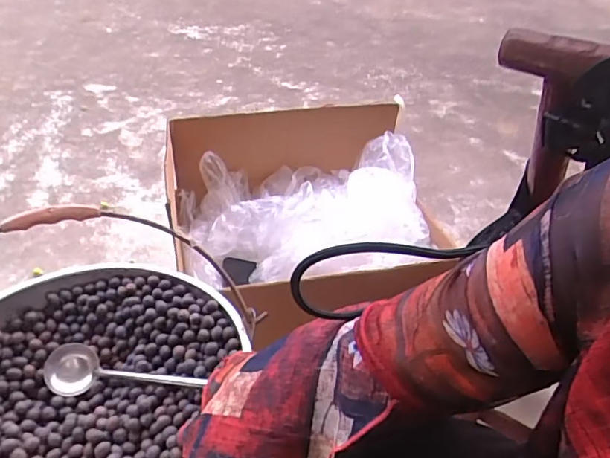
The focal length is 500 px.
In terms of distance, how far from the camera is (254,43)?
2.597 meters

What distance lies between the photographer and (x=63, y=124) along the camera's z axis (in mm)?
1692

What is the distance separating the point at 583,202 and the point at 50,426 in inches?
21.18

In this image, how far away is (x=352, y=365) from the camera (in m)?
0.288

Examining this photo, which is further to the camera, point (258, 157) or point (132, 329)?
point (258, 157)

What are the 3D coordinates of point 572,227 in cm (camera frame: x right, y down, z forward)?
(11.8, 0.0, 22.2)

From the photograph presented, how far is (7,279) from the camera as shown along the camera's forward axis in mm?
1023

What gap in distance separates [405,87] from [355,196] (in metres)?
1.405

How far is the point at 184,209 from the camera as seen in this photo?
0.972 metres

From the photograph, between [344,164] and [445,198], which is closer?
[344,164]

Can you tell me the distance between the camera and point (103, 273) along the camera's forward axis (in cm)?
62.7

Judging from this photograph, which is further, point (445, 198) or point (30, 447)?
point (445, 198)

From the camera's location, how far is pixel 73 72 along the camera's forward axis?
2115 millimetres

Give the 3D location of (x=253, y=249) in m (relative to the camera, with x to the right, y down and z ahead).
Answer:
(-0.099, 0.039, 0.957)

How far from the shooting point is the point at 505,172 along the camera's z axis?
62.51 inches

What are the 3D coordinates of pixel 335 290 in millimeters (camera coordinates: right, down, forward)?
(48, 97, 791)

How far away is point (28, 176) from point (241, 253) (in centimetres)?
81.0

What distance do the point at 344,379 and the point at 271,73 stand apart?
2048mm

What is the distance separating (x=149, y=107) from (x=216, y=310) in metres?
1.454

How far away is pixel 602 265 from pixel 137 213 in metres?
1.208

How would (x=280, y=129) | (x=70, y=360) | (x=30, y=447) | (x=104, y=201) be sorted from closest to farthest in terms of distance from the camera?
1. (x=30, y=447)
2. (x=70, y=360)
3. (x=280, y=129)
4. (x=104, y=201)

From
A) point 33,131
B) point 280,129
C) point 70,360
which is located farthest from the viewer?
point 33,131

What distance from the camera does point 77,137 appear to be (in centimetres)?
163.2
